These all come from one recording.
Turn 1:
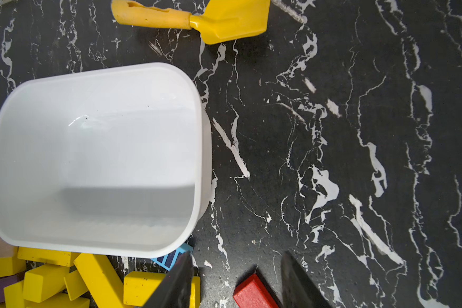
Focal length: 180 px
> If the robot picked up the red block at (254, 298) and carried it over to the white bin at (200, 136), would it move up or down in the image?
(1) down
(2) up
(2)
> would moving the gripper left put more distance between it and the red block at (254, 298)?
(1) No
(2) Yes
(2)
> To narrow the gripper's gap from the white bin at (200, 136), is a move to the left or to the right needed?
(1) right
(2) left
(2)
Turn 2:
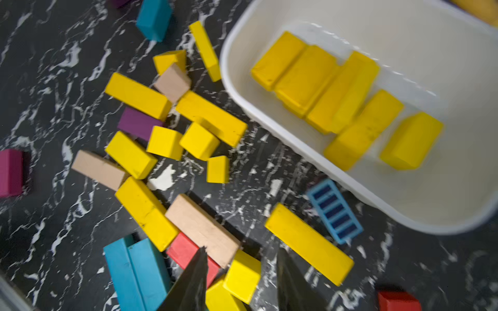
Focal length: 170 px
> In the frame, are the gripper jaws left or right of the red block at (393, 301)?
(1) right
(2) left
(2)
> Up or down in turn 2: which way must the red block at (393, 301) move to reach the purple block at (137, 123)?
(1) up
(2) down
(1)
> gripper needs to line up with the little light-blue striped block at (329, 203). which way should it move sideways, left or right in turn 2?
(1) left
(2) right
(2)
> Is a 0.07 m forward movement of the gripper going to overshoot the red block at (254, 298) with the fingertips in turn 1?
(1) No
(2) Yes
(2)
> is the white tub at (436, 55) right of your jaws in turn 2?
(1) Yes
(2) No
(1)
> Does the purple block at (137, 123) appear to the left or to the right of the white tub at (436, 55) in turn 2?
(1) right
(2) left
(2)
